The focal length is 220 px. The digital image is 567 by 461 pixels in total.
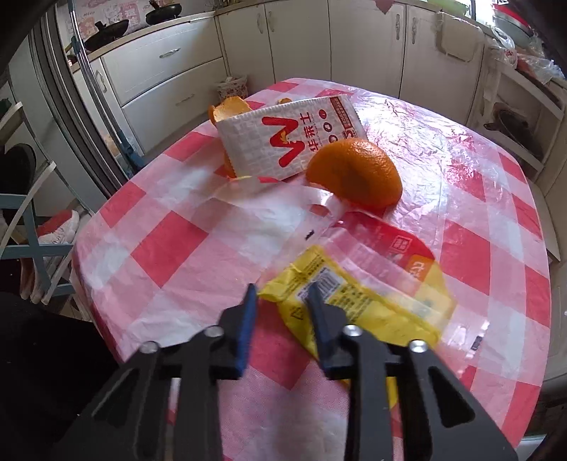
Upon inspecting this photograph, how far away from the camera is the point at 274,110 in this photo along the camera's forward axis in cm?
17.1

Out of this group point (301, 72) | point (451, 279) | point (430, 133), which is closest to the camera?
point (451, 279)

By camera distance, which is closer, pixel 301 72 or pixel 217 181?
pixel 217 181

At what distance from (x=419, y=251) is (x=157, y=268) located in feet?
0.625

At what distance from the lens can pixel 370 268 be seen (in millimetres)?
128

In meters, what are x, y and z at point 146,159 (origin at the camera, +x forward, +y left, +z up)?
(1.015, 0.785, 0.451)

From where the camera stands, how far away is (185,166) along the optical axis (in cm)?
22.0

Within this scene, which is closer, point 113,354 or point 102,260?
point 113,354

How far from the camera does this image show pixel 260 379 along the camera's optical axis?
0.100m

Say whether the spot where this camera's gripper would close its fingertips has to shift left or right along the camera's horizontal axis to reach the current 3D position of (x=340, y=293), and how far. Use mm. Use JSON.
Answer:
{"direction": "right", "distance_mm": 31}

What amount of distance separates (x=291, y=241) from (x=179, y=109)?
1320 mm

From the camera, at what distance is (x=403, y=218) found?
0.154 metres

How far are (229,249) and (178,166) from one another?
14.0 centimetres

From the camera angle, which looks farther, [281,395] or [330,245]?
[330,245]

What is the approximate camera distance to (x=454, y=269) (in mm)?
123

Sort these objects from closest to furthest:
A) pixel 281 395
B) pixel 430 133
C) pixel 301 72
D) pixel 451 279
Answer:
pixel 281 395 → pixel 451 279 → pixel 430 133 → pixel 301 72

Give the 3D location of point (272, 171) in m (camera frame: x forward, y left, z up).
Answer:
(0.179, 0.009, 0.056)

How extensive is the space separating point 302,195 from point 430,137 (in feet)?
0.702

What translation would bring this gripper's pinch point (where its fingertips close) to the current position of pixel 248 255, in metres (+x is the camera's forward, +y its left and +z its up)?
(0.019, 0.025, 0.024)

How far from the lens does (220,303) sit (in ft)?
0.423

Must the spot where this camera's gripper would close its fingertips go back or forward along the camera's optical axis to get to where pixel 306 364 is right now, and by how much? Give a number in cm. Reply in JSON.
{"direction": "back", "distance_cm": 2.5}

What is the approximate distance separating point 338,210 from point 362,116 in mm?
184

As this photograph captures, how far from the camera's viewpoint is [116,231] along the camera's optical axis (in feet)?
0.565

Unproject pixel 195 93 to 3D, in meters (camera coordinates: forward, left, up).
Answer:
(1.048, 0.546, 0.892)

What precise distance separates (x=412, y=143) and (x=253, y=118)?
0.188m

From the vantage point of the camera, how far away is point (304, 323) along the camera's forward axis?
0.372 ft

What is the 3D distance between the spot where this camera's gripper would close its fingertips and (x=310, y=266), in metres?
0.025
